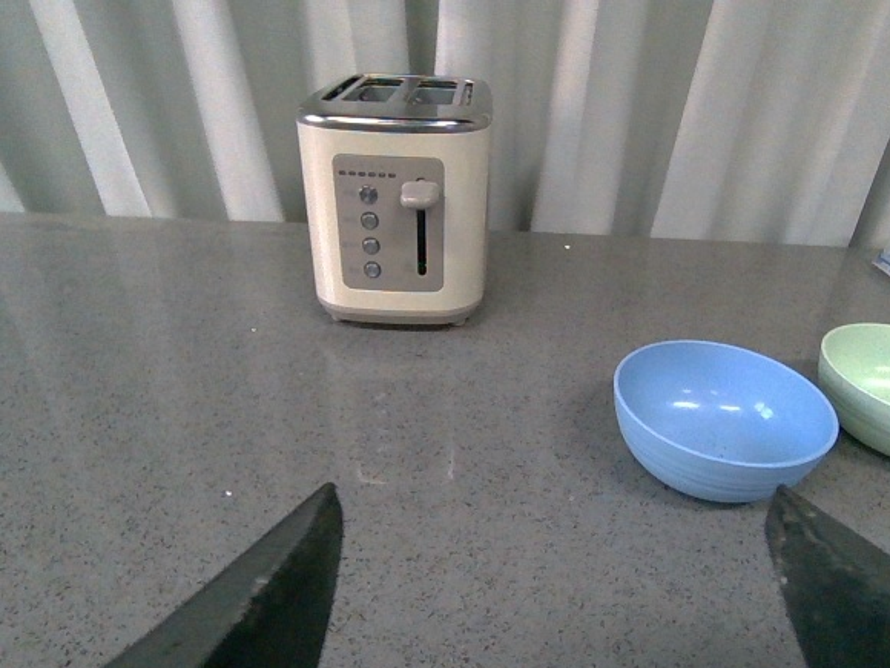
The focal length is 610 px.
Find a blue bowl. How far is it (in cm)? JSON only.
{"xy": [717, 418], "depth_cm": 42.7}
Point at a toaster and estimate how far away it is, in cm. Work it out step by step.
Location: (393, 145)
Edge pixels: (306, 196), (486, 201)
Span in pixels = √((486 − 306)² + (201 − 196)²) = 180 px
Actual span ≈ 14.1 cm
Depth = focal length × actual span ÷ span in pixels = 610 × 14.1 ÷ 180 = 47.8 cm
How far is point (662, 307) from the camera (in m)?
0.61
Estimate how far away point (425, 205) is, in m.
0.44
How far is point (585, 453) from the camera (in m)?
0.41
